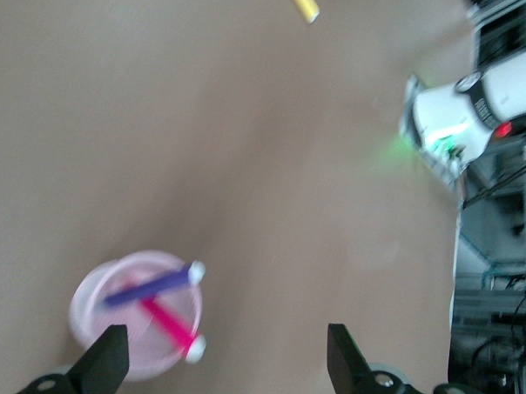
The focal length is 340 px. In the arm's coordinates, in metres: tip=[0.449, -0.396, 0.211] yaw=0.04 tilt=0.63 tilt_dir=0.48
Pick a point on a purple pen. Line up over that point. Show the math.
Purple pen: at (190, 276)
Spot straight below the gripper: (138, 300)
Gap right in the image ≈ 0.025 m
Gap up in the image ≈ 0.023 m
Image right, in the arm's axes = (cos(yaw), sin(yaw)) = (cos(0.04), sin(0.04)) = (0.999, 0.040)
Image up, in the arm's axes = (-sin(yaw), cos(yaw)) = (-0.040, 0.999)
Move = gap right × image right + gap up × image up = 0.025 × (0.999, 0.040) + 0.023 × (-0.040, 0.999) = (0.024, 0.024) m
Goal = tip + move = (0.449, -0.396) + (0.024, 0.024) = (0.473, -0.372) m
Distance to move = √(0.024² + 0.024²) = 0.034 m
Lined up before the move (within 0.02 m)? 0.034 ≥ 0.02, so no
